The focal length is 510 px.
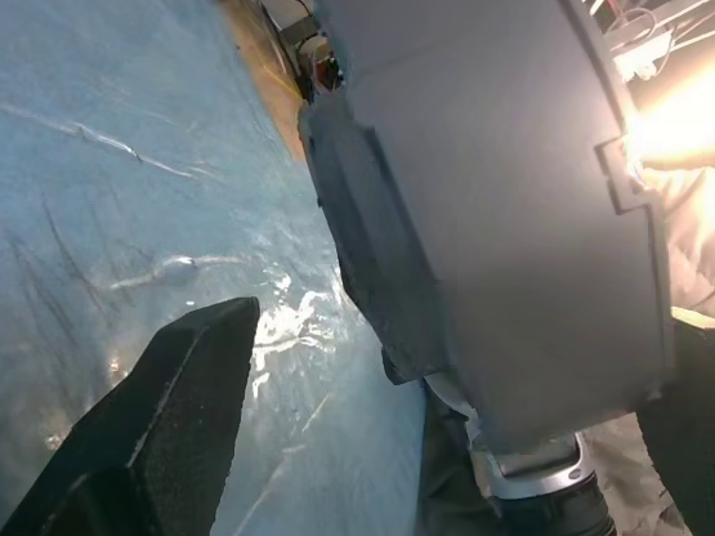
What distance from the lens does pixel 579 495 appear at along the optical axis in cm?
24.7

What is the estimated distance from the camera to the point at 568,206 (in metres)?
0.064

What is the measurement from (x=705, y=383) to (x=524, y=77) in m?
0.048

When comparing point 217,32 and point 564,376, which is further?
point 217,32

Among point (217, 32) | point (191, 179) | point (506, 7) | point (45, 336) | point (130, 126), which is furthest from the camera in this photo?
point (217, 32)

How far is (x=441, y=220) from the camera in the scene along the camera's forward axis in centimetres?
6.4

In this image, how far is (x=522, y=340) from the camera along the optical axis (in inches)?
2.62

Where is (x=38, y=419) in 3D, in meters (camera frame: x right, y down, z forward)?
(-0.082, 0.039, 0.133)

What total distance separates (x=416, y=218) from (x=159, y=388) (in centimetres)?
4.1

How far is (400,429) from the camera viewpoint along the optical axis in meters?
0.443

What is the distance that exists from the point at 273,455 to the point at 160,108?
0.210 m

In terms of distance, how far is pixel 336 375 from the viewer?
0.353 m

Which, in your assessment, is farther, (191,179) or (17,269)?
(191,179)

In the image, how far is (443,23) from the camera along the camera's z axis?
6.5 centimetres

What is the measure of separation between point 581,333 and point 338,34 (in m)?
0.051

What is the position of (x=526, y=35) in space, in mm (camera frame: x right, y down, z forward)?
(22, -30, 64)

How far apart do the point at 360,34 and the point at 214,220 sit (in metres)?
0.244

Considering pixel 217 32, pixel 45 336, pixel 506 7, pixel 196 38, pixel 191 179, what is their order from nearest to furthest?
pixel 506 7
pixel 45 336
pixel 191 179
pixel 196 38
pixel 217 32

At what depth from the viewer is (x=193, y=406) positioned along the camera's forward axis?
0.074 m

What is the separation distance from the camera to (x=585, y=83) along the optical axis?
2.49 inches

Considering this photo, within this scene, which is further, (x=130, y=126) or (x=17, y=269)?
(x=130, y=126)

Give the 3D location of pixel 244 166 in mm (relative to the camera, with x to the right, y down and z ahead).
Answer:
(-86, -78, 395)
